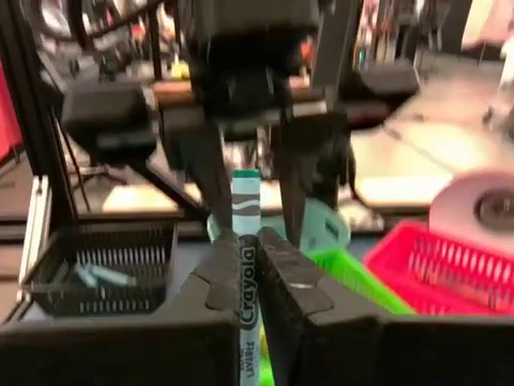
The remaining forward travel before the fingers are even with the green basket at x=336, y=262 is 221 mm.
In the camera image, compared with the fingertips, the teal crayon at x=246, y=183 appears higher.
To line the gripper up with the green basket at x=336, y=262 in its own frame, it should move 118 mm to the right and 143 mm down.
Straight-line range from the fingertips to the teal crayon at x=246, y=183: 21 mm.
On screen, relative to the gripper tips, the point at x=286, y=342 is lower.
